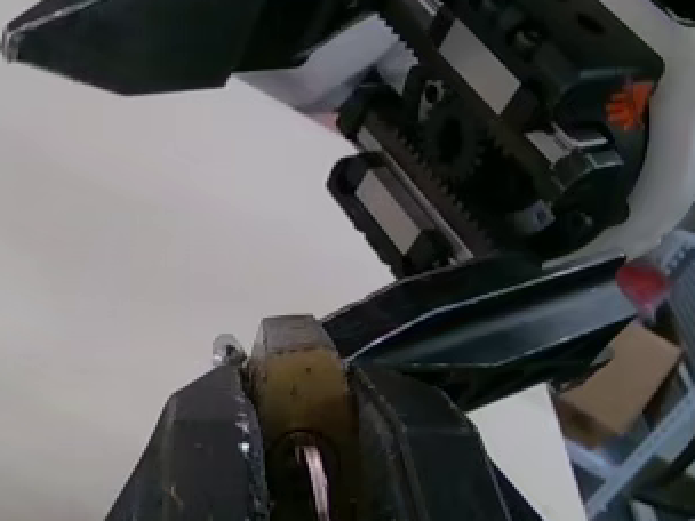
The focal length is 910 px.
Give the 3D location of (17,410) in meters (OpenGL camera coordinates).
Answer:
(-0.105, -0.048, -0.275)

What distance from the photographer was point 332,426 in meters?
0.093

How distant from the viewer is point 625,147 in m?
0.172

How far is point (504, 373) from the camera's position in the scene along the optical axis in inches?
5.31

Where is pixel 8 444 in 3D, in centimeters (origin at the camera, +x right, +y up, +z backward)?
(-10.3, -5.6, -26.0)

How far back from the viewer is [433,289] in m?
0.139

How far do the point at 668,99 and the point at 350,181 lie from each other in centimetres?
6.3

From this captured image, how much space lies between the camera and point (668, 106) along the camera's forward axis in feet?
0.568

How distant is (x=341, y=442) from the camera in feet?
0.305

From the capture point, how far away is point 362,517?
8.3 centimetres

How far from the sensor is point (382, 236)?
19.2cm

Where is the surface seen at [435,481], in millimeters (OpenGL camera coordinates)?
(7, -18, -73)

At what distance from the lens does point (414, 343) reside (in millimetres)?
127
